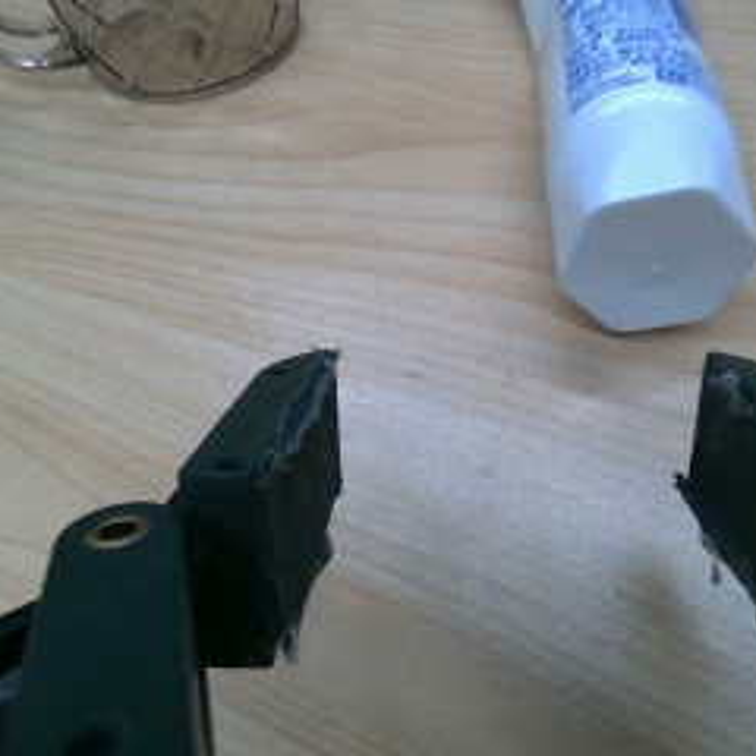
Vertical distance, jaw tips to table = 0.023 metres
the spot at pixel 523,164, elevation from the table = 0.000 metres
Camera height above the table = 0.120 metres
